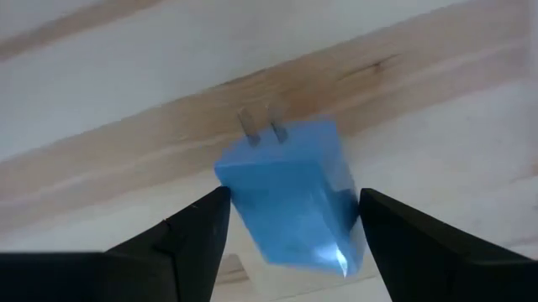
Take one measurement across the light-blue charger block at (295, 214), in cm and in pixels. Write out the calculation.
True span ~ 6.1 cm
Edge pixels: (269, 129), (312, 267)
Span in pixels = sqrt((312 - 269)**2 + (267 - 129)**2) = 145 px
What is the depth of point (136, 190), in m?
0.136
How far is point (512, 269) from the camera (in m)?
0.046
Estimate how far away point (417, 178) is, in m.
0.133
